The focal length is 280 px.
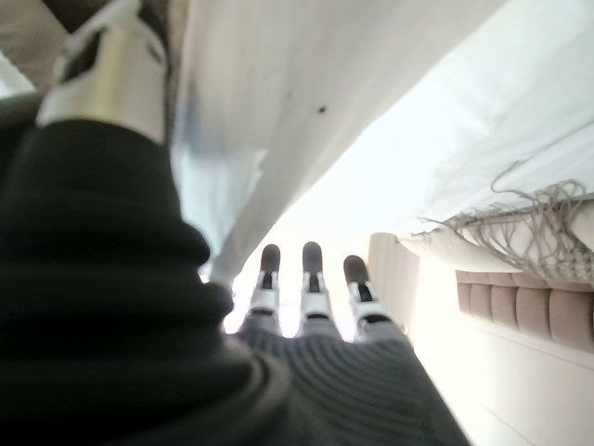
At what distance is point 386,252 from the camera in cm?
281.8

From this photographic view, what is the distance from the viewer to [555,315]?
1015 mm

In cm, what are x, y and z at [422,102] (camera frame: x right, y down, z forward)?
(19.7, -16.2, 35.7)

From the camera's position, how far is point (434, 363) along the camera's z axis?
206.3 centimetres

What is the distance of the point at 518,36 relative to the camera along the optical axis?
27.8cm

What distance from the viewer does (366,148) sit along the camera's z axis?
40.7cm

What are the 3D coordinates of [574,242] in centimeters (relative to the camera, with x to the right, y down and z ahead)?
(79.5, 4.0, 69.8)

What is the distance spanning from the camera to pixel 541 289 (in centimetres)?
108.8

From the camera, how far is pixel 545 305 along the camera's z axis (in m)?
1.069

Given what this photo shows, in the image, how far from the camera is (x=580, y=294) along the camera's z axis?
92.3 cm

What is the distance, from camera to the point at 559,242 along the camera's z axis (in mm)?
715
